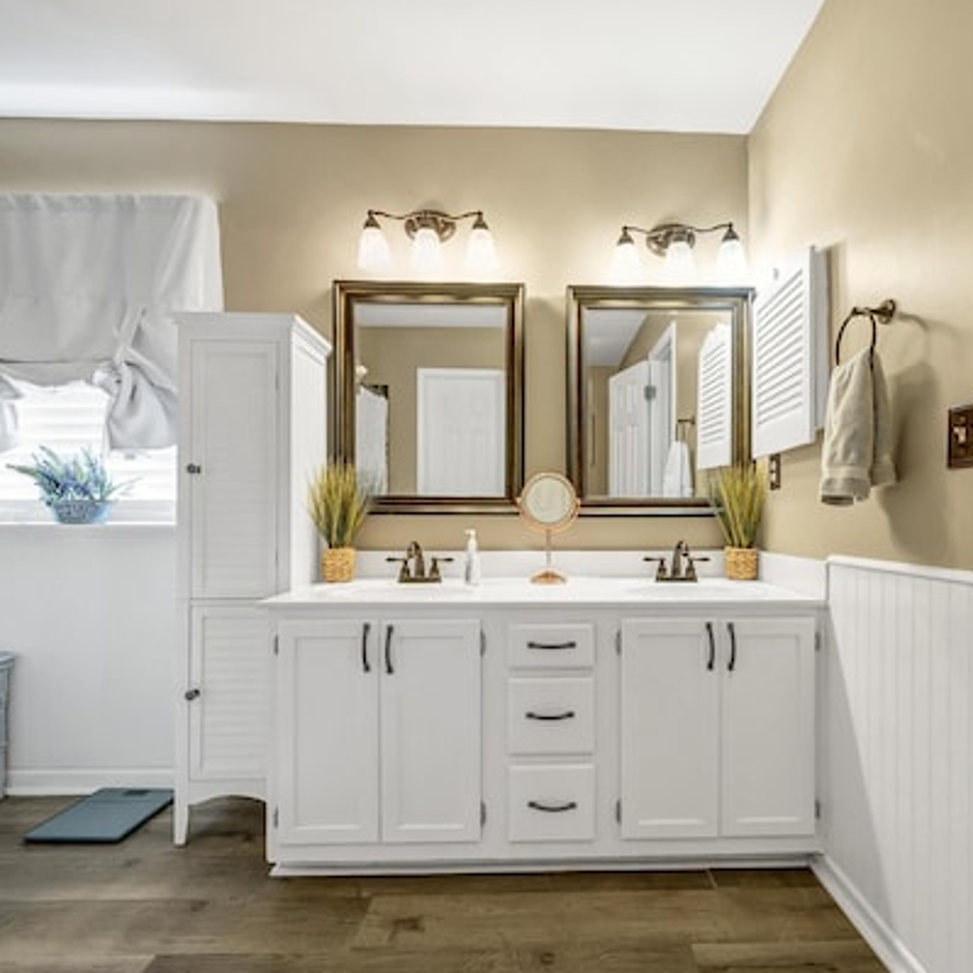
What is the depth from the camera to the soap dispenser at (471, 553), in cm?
292.0
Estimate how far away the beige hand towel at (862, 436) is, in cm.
188.5
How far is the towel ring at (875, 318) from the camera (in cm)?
202.9
